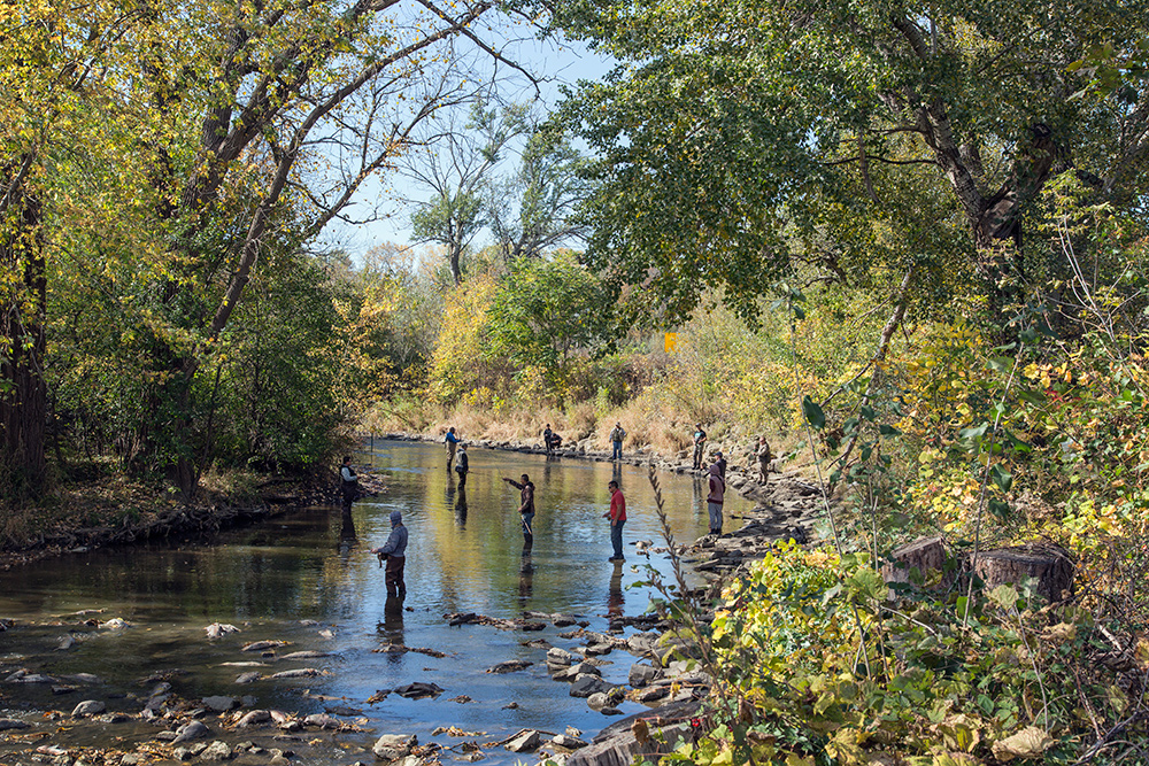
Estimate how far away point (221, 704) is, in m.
8.80
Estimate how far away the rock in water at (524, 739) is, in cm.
786.1
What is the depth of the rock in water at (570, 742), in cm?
775.8
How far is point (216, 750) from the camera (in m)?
7.61
